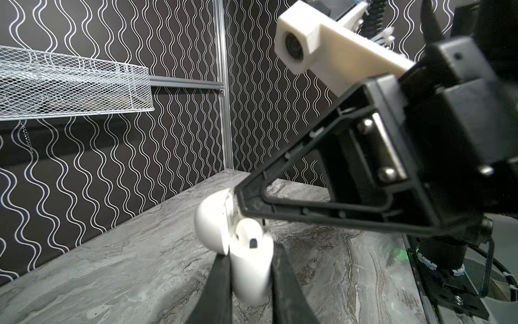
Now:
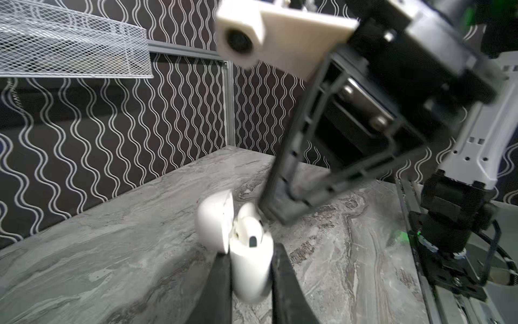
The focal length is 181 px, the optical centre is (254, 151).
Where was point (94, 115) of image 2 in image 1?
[97, 147]
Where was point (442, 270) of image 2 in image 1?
[443, 288]
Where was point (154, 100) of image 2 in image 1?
[155, 129]
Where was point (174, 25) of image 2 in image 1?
[174, 61]
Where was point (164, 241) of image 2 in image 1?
[163, 272]
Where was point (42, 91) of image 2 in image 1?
[49, 128]
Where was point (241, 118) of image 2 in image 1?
[238, 141]
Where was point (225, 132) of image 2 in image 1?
[224, 156]
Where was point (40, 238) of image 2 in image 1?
[37, 274]
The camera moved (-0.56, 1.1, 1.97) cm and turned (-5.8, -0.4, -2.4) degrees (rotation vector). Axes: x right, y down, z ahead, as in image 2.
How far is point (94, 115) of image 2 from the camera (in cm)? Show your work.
Same point in image 1: (97, 147)
Lens distortion: small
Without the rotation = (97, 147) rotated by (5.8, 0.4, 2.4) degrees = (98, 122)
Disparity in y = 122 - 115 = 7 px, too small to triangulate
Depth by eye ≈ 49.1 cm
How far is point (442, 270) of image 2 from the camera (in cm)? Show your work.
Same point in image 1: (443, 288)
Lens distortion: small, but non-square pixels can throw off triangulation
Depth by eye ≈ 31.7 cm
